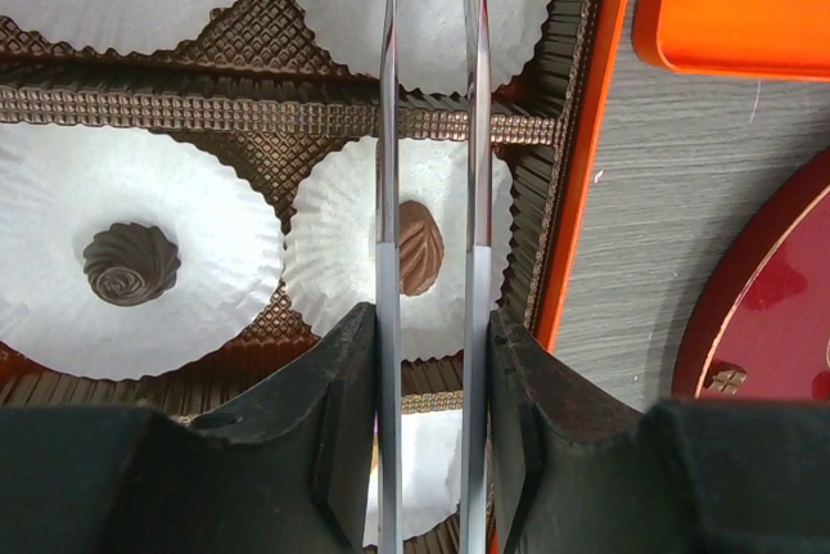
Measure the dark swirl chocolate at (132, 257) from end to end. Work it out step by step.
Actual size ≈ 2.7 cm
Opposite edges: (132, 224), (132, 305)
Size in the image = 305 − 224 = 81 px
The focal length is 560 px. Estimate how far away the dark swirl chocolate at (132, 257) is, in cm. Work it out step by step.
Distance = focal length × actual size ÷ size in the image = 560 × 2.7 ÷ 81 = 18.7 cm
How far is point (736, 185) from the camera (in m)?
0.27
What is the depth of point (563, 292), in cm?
18.7
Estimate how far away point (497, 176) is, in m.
0.21
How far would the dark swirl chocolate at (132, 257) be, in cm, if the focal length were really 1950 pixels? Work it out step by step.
Distance = focal length × actual size ÷ size in the image = 1950 × 2.7 ÷ 81 = 65.0 cm
